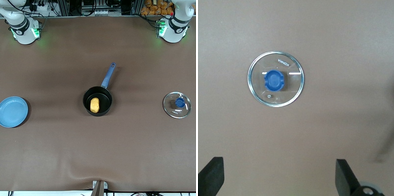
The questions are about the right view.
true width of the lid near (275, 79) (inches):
6.8
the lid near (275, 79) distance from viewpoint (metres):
0.537
